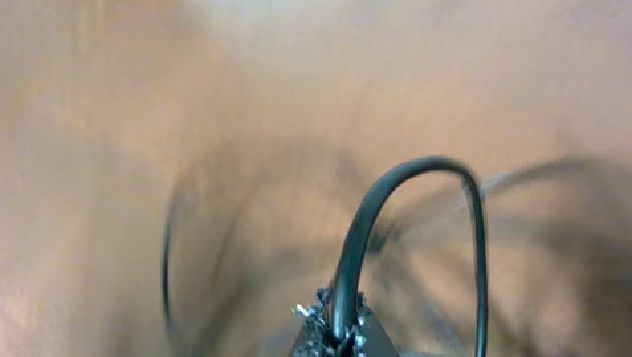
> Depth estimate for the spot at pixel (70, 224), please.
39.9 centimeters
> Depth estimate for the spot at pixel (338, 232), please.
26.0 centimeters
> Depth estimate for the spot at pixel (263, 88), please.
36.2 centimeters
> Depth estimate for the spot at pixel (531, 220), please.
21.0 centimeters
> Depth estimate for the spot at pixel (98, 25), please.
59.9 centimeters
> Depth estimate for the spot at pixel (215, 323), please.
27.1 centimeters
